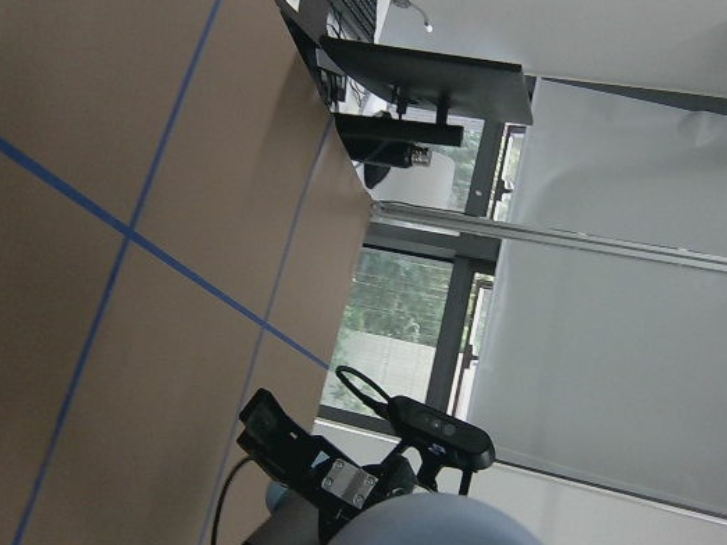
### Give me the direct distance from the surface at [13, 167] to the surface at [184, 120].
about 0.218 m

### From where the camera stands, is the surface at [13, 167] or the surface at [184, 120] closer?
the surface at [13, 167]

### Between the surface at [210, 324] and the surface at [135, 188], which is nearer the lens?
the surface at [135, 188]

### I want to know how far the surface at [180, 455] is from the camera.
about 0.774 m

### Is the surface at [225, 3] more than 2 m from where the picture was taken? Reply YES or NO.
NO

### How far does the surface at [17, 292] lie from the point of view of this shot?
about 0.538 m

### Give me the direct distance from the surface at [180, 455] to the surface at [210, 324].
about 0.157 m

